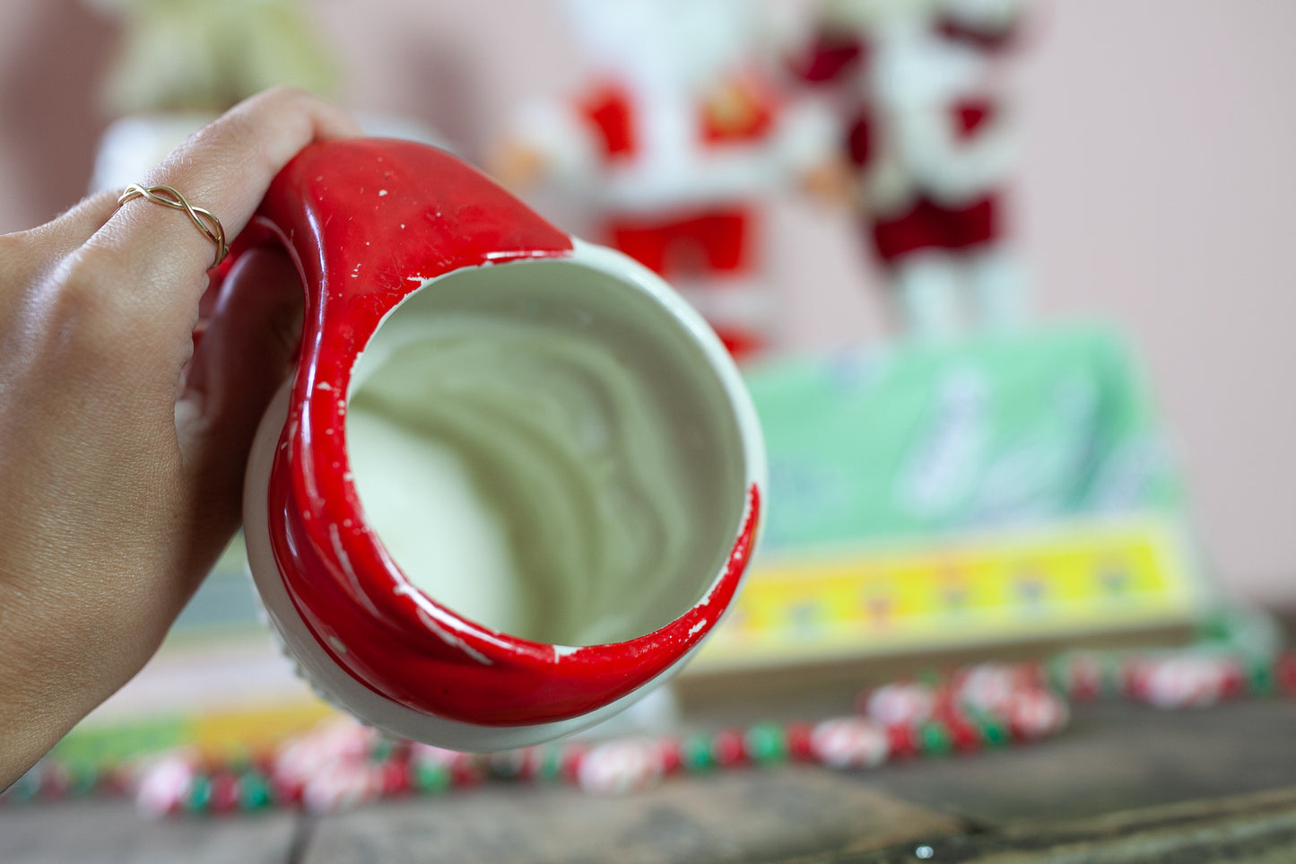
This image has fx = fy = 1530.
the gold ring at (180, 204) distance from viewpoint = 24.2 centimeters
